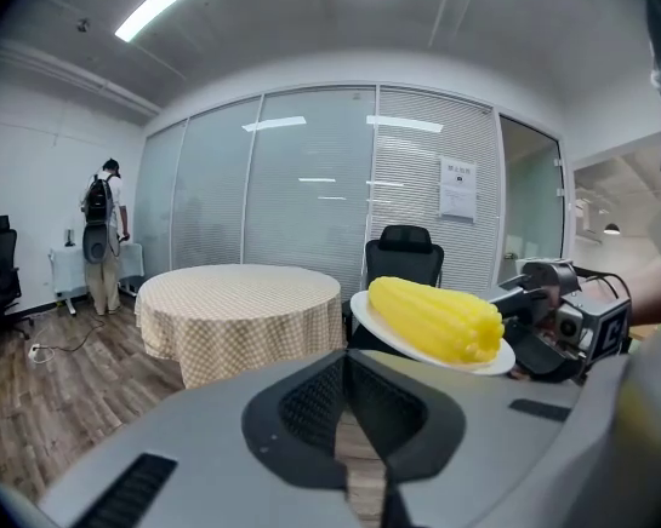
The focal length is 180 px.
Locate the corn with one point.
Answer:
[434, 317]

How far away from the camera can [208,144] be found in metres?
1.539

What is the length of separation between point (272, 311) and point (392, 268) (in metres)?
0.852

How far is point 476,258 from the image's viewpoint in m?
1.223

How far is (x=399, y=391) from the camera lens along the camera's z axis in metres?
0.068

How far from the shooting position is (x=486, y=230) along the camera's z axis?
1.180 m

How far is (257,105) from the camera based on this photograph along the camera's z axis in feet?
4.604

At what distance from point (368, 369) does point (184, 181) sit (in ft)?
8.067

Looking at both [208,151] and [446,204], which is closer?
[446,204]

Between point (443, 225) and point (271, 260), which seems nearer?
point (443, 225)

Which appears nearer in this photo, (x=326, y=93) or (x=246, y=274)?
(x=246, y=274)

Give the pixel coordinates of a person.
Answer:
[102, 225]

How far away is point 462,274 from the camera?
1.258 metres

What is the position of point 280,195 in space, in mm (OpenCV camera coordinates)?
(-420, -575, 1460)

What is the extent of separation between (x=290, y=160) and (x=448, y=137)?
4.378 feet

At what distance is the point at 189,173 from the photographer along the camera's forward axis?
5.295ft

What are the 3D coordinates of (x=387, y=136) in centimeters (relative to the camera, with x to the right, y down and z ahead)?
(44.8, -102.7, 124.4)

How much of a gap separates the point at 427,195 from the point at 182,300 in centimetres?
158.1

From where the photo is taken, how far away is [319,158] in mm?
1366
